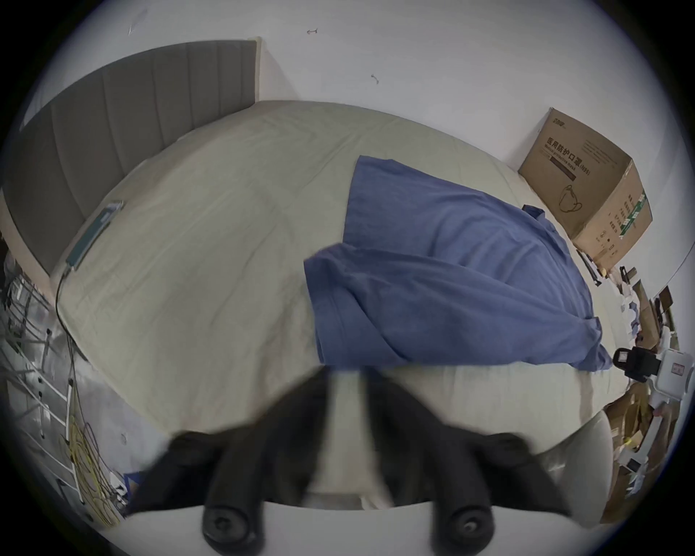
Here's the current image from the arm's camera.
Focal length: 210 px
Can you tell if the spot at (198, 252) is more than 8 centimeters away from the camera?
Yes.
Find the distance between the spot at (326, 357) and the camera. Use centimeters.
About 14.1 centimeters.
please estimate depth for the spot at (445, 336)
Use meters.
About 0.157 meters.
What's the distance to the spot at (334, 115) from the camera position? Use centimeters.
About 57.6 centimeters.
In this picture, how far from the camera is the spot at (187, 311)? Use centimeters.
About 15.0 centimeters.
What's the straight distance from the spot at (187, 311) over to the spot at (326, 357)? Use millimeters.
About 135 millimeters.
